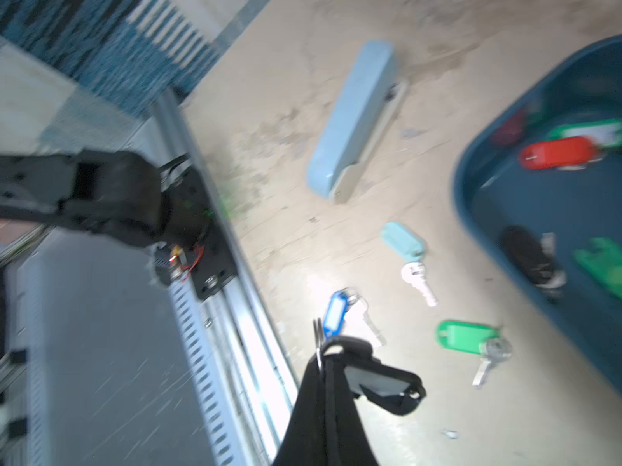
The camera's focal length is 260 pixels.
Between the spot at 366,178 and the spot at 201,87, what's closest to the camera?
(A) the spot at 201,87
(B) the spot at 366,178
(B) the spot at 366,178
The black tag at pixel 383,390 and the spot at 165,279: how much farther off is the second one?
(A) 29.8 cm
(B) 14.7 cm
(A) 29.8 cm
distance camera the spot at 605,425
(A) 4.9 cm
(B) 17.0 cm
(C) 2.6 cm
(D) 9.1 cm
(B) 17.0 cm
